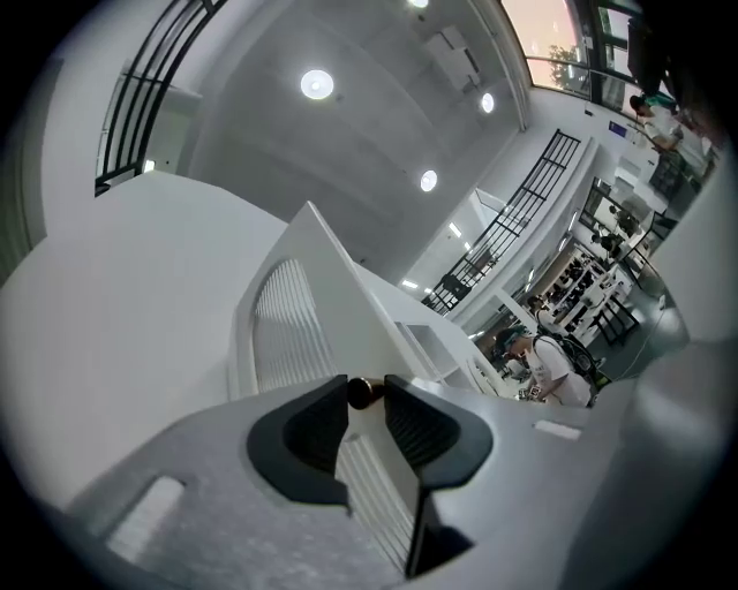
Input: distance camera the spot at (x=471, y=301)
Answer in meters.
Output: 4.12m.
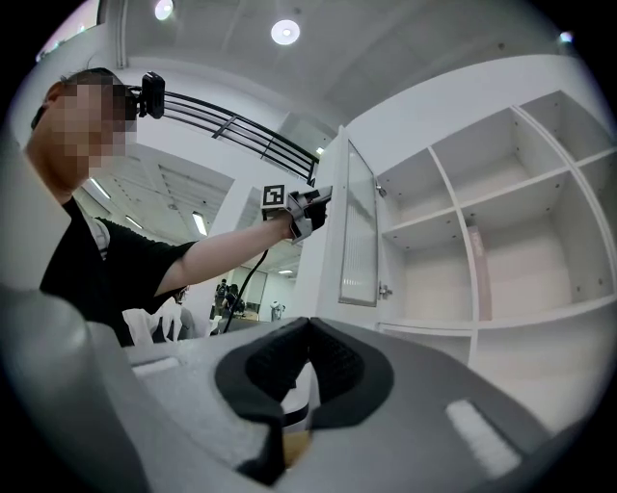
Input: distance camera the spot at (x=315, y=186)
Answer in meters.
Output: 2.03m.
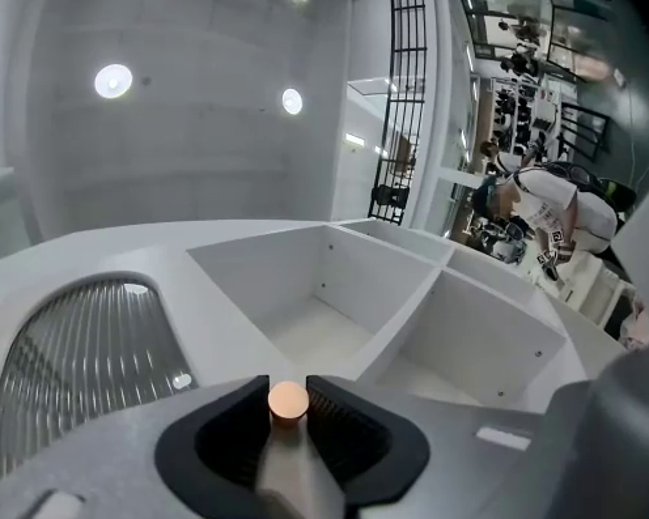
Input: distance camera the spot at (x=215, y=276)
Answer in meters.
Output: 0.35m.
